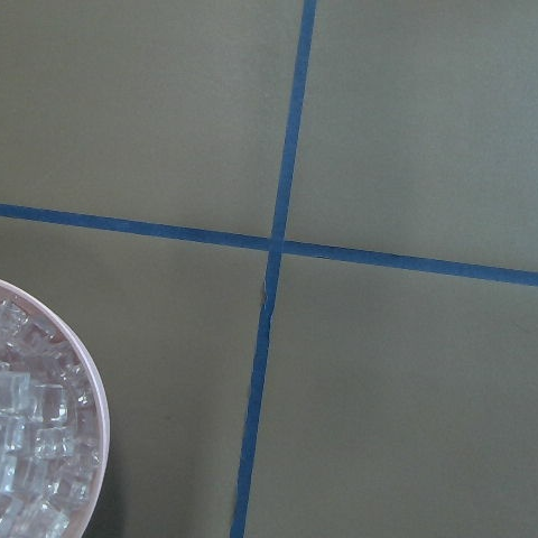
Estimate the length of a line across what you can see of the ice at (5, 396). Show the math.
Physical size ≈ 2.6 cm
Edges: (5, 372), (5, 413)
Size in pixels = 413 - 372 = 41 px
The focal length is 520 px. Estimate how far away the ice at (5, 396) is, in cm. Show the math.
Depth = focal length · physical size / size in pixels = 520 · 2.6 / 41 = 33.0 cm
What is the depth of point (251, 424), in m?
0.383
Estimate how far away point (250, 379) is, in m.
0.387
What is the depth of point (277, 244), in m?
0.399
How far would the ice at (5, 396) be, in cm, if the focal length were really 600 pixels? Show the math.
Depth = focal length · physical size / size in pixels = 600 · 2.6 / 41 = 38.0 cm
